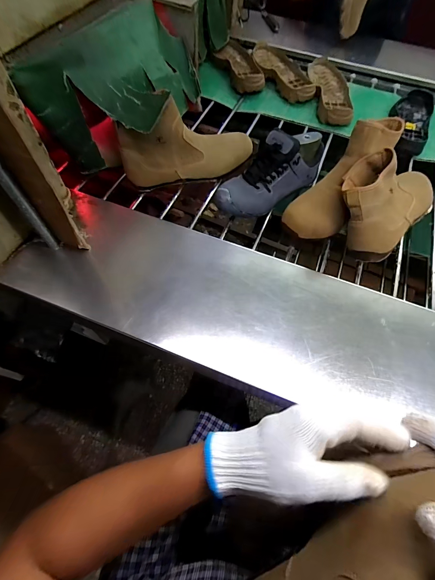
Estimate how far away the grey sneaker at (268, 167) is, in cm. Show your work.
Opposite edges: (314, 132), (234, 216)
Physical size across the view ~ 24.2 cm
Size in pixels = sqrt((314 - 234)**2 + (216 - 132)**2) = 116 px
Focal length ~ 280 px
Distance from the camera = focal length * physical size / size in pixels = 280 * 24.2 / 116 = 58.4 cm
